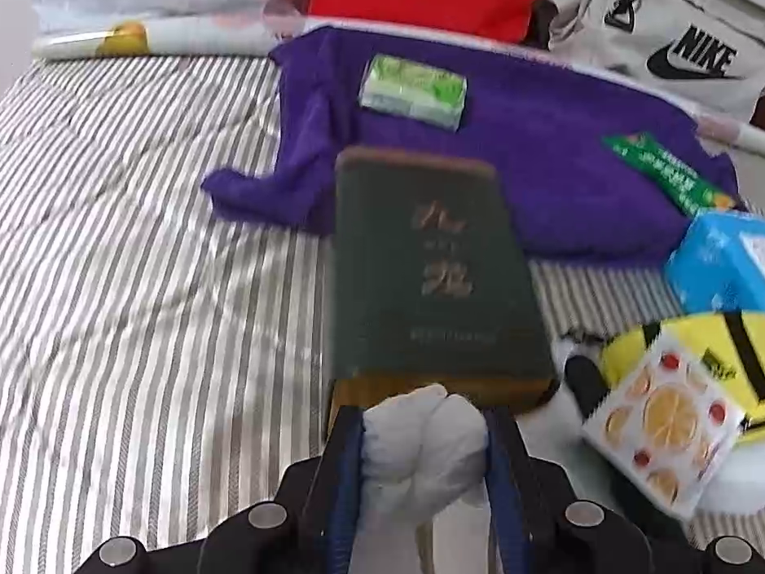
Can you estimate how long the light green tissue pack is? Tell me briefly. Around 7.4 centimetres, longest side.
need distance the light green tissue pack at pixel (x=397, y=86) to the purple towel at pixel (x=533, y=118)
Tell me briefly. Around 12.7 centimetres, point to point.
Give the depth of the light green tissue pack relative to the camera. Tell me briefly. 33.0 centimetres.
